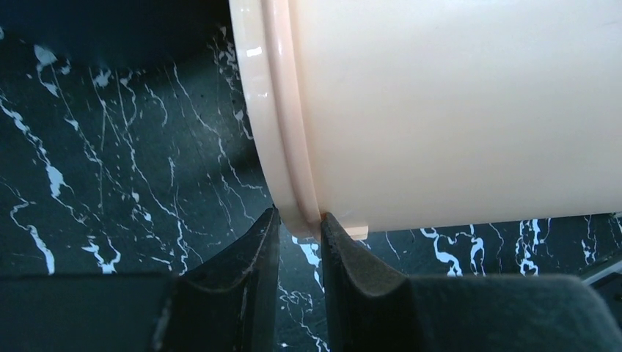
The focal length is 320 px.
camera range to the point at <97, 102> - 28.4 centimetres
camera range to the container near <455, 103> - 10.8 centimetres
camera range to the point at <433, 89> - 10.6 centimetres
